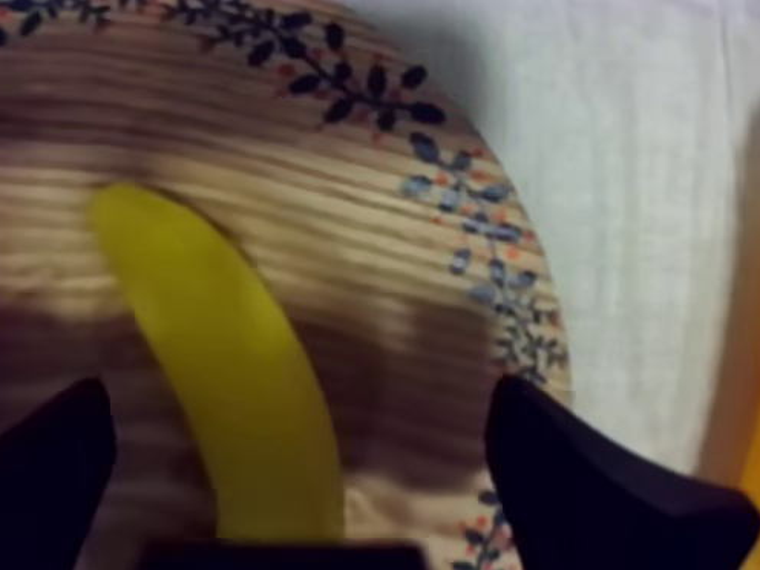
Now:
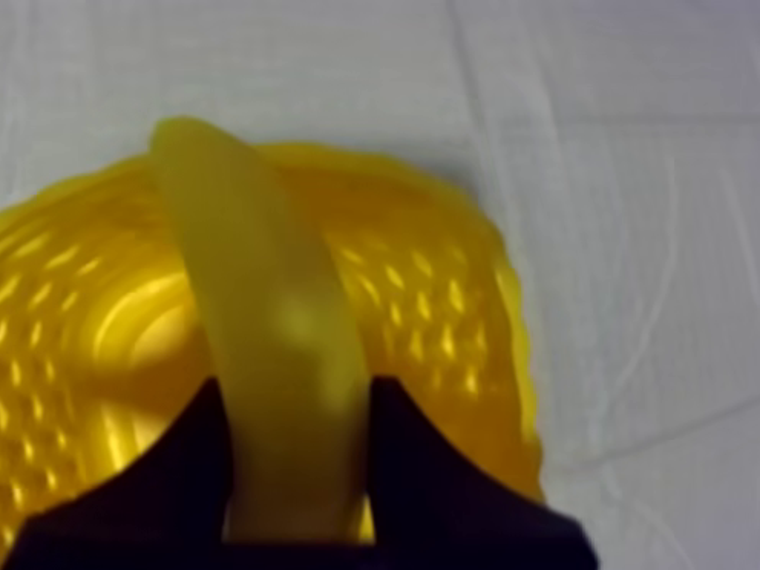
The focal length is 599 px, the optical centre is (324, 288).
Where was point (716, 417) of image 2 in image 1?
out of view
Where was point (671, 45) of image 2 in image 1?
out of view
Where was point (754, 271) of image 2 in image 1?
out of view
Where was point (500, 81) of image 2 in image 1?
out of view
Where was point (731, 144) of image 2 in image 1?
out of view
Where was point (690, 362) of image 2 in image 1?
out of view
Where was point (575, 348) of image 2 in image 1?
out of view
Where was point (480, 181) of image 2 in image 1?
out of view
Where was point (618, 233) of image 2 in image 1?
out of view
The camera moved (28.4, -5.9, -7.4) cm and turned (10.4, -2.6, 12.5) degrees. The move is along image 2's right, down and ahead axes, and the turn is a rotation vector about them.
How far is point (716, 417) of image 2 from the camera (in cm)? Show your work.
Same point in image 1: out of view, so can't triangulate
Depth ≈ 28.2 cm
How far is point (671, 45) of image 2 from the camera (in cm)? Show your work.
Same point in image 1: out of view, so can't triangulate
Depth ≈ 29.8 cm
